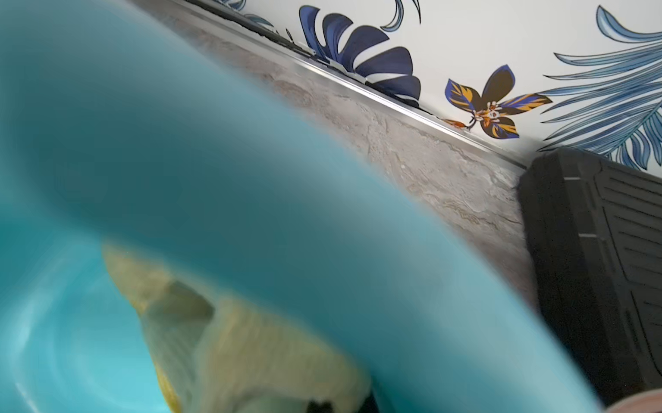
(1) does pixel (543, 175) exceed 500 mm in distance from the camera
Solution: no
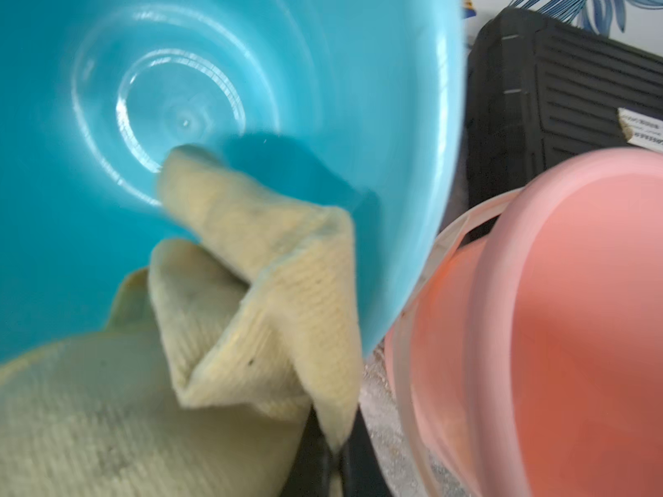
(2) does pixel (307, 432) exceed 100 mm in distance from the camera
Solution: no
